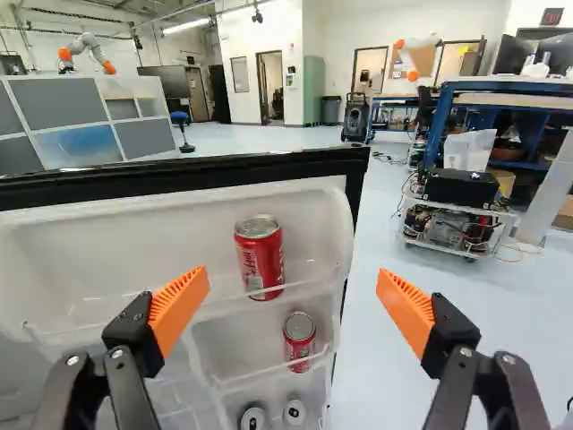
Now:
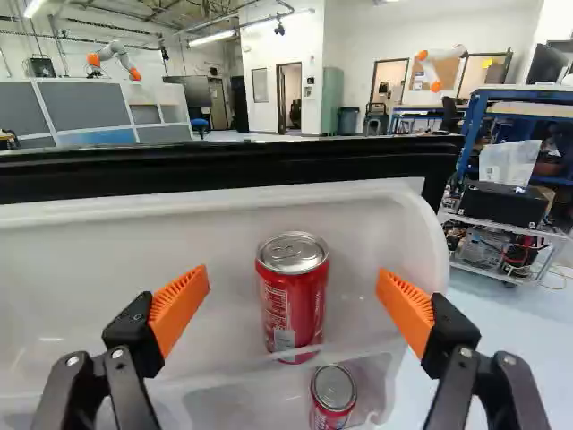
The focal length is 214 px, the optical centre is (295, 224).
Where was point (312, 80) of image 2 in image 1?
[292, 69]
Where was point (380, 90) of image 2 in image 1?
[362, 79]
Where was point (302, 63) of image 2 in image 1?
[282, 51]
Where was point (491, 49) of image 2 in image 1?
[467, 37]
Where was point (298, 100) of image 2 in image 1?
[280, 89]
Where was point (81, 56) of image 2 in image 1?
[49, 49]
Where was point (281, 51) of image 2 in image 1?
[260, 39]
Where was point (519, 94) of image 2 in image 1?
[482, 85]
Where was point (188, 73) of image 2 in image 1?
[164, 63]
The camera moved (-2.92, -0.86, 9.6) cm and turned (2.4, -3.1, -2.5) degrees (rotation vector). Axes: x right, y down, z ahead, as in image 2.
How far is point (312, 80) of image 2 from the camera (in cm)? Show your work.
Same point in image 1: (292, 69)
Lens distortion: small
Without the rotation = (292, 69) rotated by (-2.4, 3.1, 2.5) degrees = (310, 82)
Disparity in x = 310 - 312 = -2 px, too small to triangulate
Depth by eye ≈ 646.2 cm
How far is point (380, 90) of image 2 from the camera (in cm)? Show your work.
Same point in image 1: (362, 79)
Lens distortion: small
Without the rotation = (362, 79) rotated by (-2.4, 3.1, 2.5) degrees = (379, 92)
Disparity in y = 92 - 90 = 2 px, too small to triangulate
Depth by eye ≈ 665.0 cm
